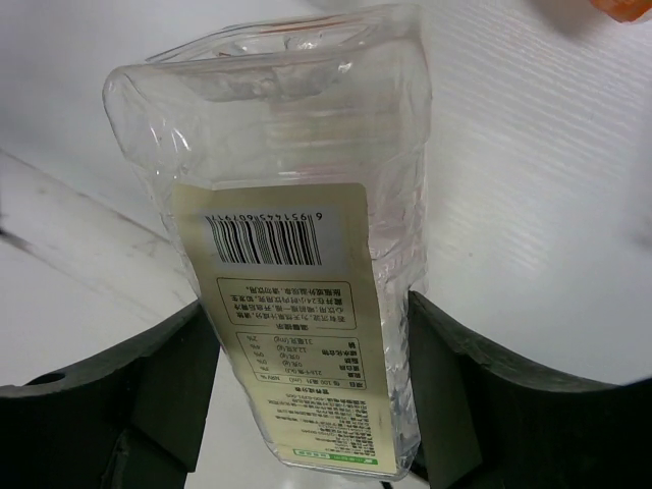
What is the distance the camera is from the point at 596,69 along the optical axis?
196mm

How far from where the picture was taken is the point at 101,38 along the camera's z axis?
10.48 inches

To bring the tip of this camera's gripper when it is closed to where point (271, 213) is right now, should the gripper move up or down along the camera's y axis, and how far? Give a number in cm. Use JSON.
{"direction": "up", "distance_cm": 2.8}

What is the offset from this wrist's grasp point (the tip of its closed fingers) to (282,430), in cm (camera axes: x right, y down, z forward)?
(-1.2, 5.0, 0.2)

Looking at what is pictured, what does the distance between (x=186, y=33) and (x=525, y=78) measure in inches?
7.87

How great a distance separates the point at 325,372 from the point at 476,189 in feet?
0.52

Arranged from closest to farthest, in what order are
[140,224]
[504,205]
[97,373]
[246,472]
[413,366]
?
1. [97,373]
2. [413,366]
3. [504,205]
4. [140,224]
5. [246,472]

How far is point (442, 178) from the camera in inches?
9.56

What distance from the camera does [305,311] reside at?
0.389 ft

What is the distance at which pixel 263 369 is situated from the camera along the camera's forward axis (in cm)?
13.2

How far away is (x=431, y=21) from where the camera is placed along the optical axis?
0.21m

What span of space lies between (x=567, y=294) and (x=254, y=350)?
0.21 metres

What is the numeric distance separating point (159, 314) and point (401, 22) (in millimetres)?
316

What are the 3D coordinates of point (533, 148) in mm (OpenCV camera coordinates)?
(113, -55, 221)

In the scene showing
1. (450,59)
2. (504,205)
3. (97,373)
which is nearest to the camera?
(97,373)

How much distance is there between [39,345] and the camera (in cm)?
47.5

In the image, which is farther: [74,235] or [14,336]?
[14,336]

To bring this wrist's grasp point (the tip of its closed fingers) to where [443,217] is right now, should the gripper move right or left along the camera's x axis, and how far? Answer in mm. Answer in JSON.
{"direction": "right", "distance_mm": 78}

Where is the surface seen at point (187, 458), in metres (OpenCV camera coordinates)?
(-0.037, 0.055, 0.105)

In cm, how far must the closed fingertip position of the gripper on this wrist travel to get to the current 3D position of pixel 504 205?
14.9

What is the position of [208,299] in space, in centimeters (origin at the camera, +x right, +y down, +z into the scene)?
(-3.5, 1.5, 11.7)

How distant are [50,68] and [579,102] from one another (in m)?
0.35

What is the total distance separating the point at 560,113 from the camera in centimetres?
20.9

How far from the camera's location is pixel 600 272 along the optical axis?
0.24m

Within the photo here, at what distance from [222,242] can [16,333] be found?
51.8 cm

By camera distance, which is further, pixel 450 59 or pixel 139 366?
pixel 450 59

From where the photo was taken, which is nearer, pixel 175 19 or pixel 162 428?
pixel 162 428
